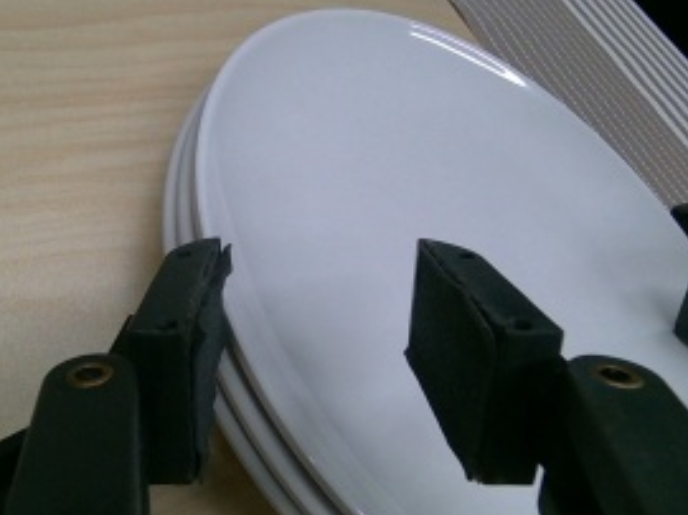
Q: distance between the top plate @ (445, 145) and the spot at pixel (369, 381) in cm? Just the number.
11.2
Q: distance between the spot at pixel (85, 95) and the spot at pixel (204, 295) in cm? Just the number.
10.7
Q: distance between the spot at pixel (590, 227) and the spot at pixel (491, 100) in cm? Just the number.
6.2
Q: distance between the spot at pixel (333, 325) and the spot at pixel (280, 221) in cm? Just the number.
3.2
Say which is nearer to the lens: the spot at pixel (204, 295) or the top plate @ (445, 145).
spot at pixel (204, 295)
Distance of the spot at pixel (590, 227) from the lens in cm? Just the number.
22.4
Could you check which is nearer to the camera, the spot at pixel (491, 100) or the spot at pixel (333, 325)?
spot at pixel (333, 325)
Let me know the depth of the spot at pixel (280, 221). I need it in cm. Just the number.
14.7
